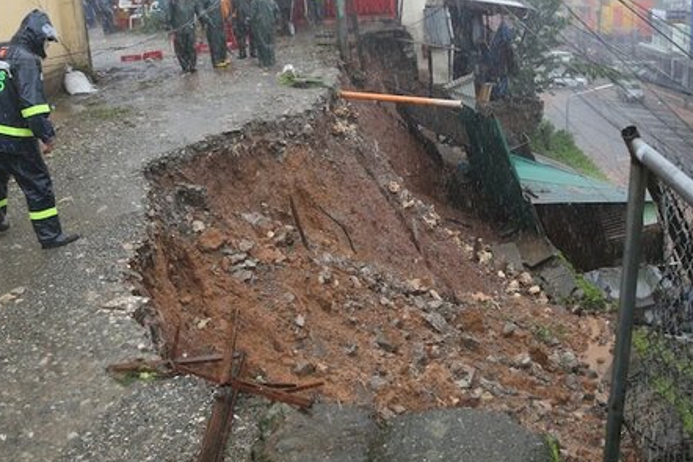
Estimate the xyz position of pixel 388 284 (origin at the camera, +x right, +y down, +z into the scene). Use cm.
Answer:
(38, 47, 664)

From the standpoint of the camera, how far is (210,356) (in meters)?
4.06

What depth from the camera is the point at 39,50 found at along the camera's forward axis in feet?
17.7

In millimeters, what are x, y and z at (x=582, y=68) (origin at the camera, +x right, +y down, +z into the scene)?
(6552, -4529, 19966)

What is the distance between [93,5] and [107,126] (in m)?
18.1

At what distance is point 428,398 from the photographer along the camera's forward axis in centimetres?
441

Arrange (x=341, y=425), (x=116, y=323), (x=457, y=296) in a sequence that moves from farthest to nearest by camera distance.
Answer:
(x=457, y=296) → (x=116, y=323) → (x=341, y=425)

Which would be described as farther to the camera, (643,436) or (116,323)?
(116,323)

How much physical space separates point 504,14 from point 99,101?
32.8ft

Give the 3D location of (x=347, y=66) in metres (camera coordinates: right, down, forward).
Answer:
(0.02, -2.80, 12.58)

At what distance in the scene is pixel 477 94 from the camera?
1438cm

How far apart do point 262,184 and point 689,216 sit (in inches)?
222

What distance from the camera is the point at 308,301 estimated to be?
573 cm

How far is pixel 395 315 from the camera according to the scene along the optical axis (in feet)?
19.8

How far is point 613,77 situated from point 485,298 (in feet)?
29.9

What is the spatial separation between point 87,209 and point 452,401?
337 cm

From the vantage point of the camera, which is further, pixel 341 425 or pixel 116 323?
pixel 116 323

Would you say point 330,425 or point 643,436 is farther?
point 330,425

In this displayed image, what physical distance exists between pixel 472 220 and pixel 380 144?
1822 millimetres

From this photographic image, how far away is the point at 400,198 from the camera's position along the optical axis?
9.33 meters

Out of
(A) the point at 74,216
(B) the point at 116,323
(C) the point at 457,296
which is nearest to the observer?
(B) the point at 116,323

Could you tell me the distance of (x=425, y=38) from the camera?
17073mm

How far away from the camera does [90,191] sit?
648cm
